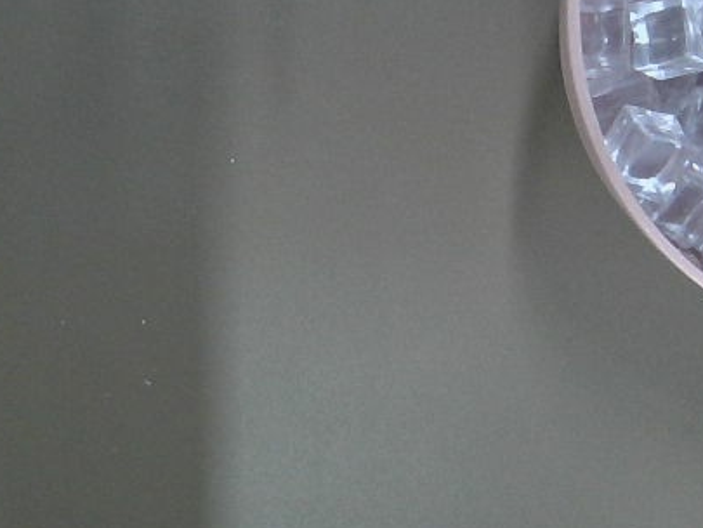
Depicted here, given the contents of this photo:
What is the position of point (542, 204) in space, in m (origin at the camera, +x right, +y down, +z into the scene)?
(0.078, -0.025, 0.327)

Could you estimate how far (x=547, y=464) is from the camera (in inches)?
13.47

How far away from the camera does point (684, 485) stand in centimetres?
34.4

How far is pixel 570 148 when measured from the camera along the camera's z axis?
0.324 meters

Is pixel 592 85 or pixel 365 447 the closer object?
pixel 592 85

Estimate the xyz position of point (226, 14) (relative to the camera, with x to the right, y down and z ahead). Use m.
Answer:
(-0.050, -0.099, 0.315)

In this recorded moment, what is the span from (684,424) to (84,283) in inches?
10.10

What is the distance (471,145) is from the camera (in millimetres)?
324

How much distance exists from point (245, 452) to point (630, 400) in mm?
163

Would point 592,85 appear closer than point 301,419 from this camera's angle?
Yes

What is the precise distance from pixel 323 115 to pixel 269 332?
0.300 ft

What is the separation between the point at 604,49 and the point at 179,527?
0.829 feet

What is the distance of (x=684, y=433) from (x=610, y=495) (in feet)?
0.135

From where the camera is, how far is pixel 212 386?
336 mm

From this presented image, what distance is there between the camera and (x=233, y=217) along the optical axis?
1.072ft

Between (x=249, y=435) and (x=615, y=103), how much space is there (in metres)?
0.195

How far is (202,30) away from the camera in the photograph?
0.316 metres

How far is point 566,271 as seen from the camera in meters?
0.331

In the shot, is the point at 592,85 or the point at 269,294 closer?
the point at 592,85

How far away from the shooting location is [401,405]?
0.338 metres

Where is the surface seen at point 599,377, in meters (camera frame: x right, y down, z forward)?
(0.104, 0.047, 0.337)
